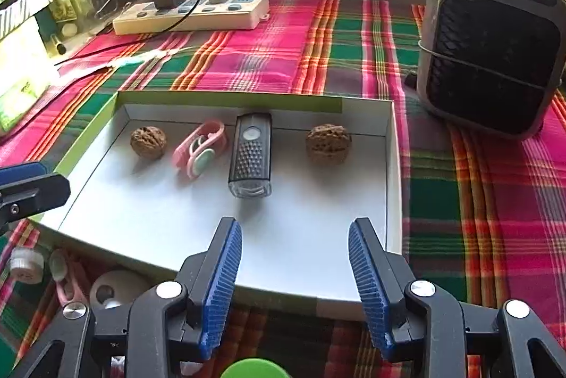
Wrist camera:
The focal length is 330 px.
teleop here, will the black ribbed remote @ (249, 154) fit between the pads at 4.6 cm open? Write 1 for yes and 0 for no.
1
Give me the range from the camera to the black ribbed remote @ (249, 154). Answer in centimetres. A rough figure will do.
21 cm.
